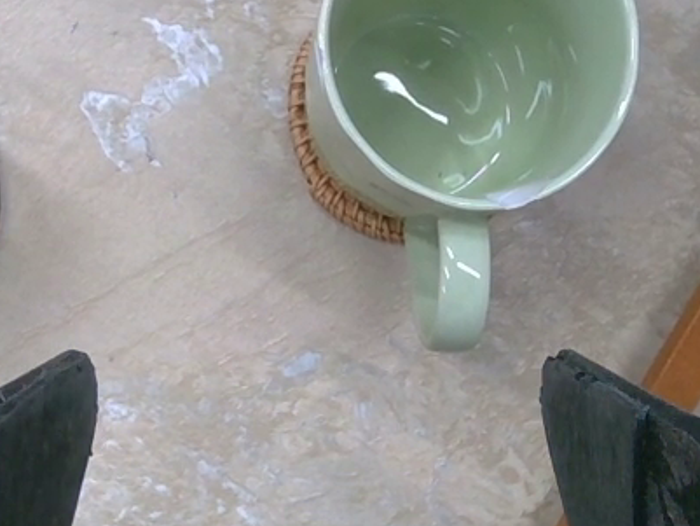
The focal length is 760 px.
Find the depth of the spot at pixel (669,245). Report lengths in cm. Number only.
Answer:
31.0
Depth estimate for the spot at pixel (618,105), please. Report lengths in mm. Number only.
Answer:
207
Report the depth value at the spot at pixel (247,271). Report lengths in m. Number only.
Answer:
0.288
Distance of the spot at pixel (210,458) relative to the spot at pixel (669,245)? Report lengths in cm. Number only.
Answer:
20.1
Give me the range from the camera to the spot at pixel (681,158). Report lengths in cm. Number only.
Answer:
31.1
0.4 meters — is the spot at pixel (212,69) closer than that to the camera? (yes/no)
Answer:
yes
